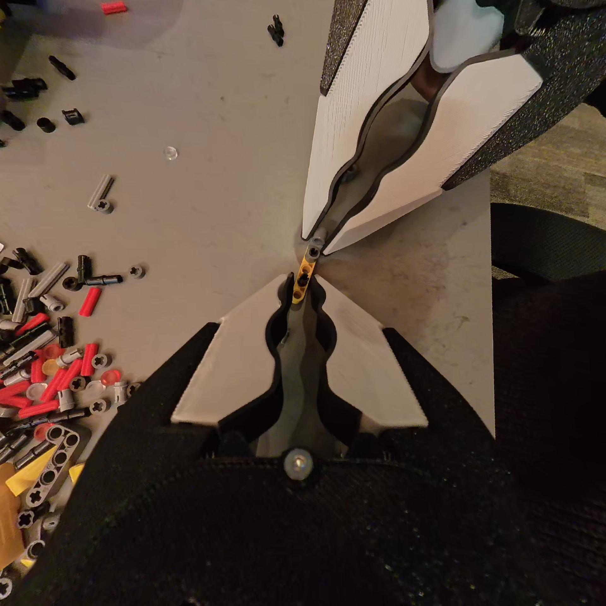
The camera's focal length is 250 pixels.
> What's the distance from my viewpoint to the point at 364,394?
7.1 centimetres.
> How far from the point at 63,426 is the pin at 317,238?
15.8 centimetres.
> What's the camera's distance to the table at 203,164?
16.5 centimetres.
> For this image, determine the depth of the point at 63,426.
11.8 centimetres.
